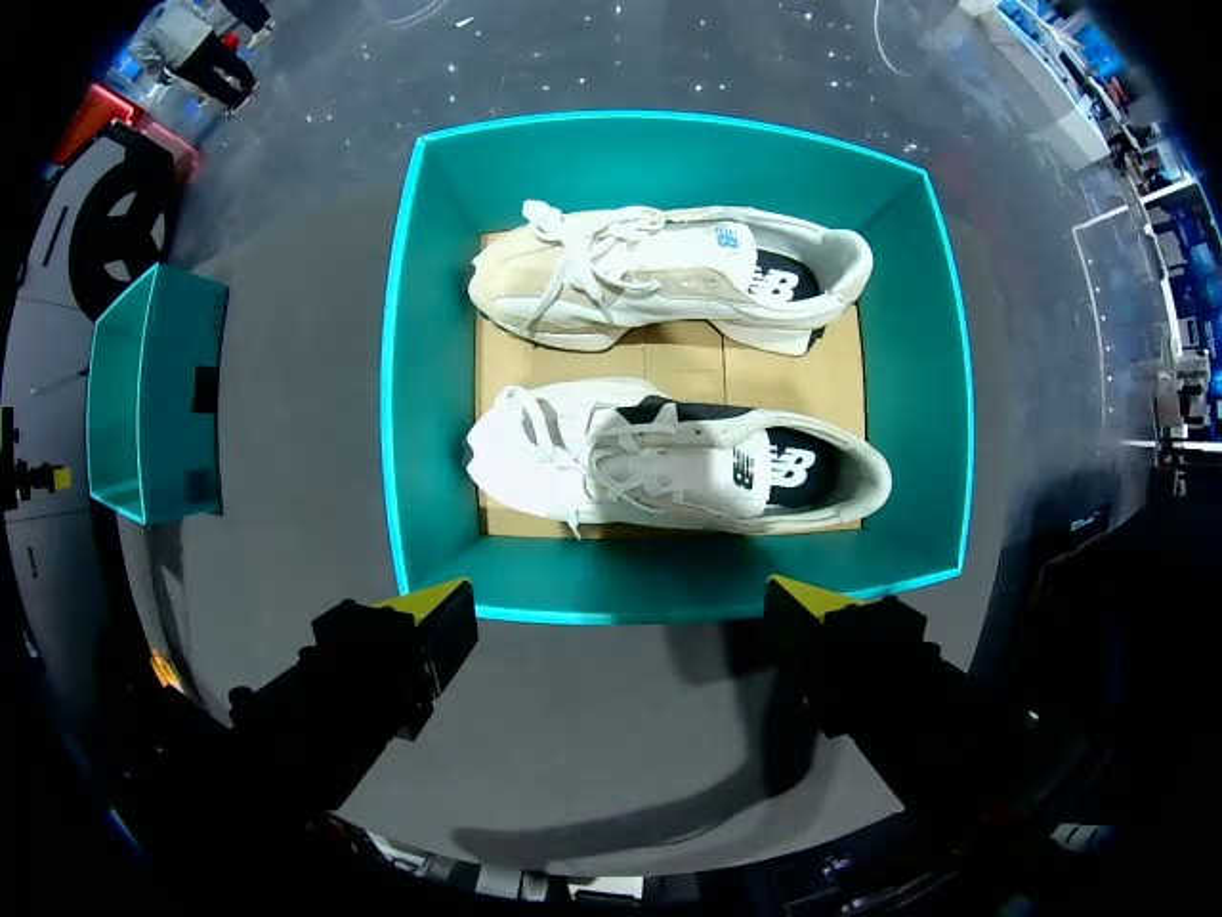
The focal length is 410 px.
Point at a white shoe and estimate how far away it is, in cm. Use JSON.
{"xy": [678, 465], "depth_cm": 23.4}
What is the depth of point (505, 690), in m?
0.342
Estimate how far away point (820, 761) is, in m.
0.346
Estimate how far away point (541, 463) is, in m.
0.258
